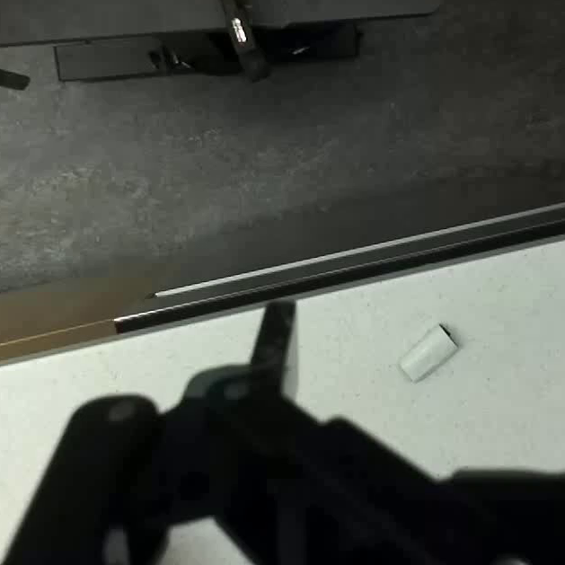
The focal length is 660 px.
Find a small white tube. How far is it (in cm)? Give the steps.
Location: (429, 352)
Opposite edges: (405, 372), (449, 335)
Span in pixels = √((449 − 405)² + (372 − 335)²) = 57 px
Real span ≈ 5.3 cm
Distance = focal length × real span / span in pixels = 660 × 5.3 / 57 = 61.4 cm
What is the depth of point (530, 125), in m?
1.537
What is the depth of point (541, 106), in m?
1.532
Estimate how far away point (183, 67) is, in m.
1.454
